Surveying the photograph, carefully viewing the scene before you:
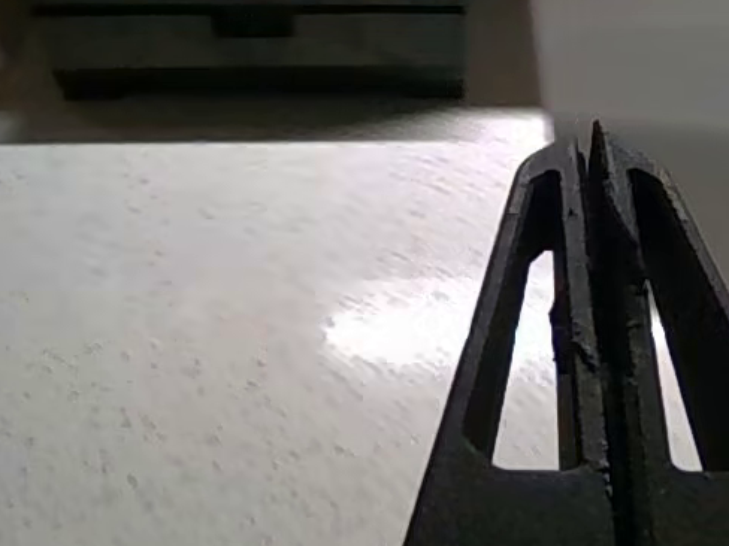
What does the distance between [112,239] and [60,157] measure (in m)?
0.07

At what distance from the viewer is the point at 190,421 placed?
400mm

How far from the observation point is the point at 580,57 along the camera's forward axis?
66.1 cm

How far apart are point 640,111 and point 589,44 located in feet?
0.22

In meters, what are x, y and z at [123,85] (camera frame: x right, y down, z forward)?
(-0.125, -0.100, 0.534)

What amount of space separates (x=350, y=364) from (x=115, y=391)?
94mm

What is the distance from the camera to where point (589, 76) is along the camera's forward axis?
0.67 metres

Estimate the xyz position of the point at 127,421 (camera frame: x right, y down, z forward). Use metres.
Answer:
(-0.091, 0.058, 0.403)

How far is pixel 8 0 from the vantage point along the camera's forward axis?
563mm

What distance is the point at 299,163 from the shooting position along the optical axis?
49.7cm

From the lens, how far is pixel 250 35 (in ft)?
1.65

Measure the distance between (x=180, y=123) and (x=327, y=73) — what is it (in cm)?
8.1

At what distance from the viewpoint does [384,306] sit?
0.43m

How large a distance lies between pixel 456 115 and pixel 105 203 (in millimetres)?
181

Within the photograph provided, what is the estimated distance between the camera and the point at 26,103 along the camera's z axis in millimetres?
543

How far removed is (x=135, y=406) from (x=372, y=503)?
4.19 inches

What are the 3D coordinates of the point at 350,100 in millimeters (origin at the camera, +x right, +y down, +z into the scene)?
(-6, -93, 528)

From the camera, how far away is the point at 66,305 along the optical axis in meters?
0.45
